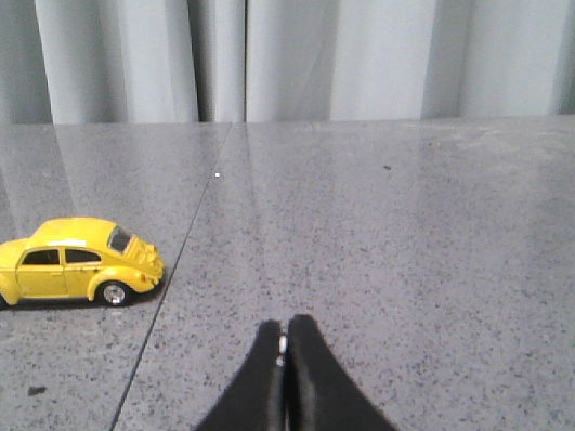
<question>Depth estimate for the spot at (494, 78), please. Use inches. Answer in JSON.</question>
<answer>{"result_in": 26.7}</answer>
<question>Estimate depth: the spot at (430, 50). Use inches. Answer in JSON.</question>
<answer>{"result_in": 25.4}</answer>
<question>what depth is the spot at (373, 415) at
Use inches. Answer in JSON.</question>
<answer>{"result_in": 3.0}</answer>
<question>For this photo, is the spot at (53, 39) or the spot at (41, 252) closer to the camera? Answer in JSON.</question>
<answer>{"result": "spot at (41, 252)"}</answer>
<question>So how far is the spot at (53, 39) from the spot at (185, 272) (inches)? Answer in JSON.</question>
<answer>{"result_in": 18.1}</answer>
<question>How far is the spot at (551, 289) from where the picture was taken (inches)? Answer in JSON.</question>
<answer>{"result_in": 12.2}</answer>
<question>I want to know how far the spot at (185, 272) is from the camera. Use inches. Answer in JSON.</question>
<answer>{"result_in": 13.2}</answer>
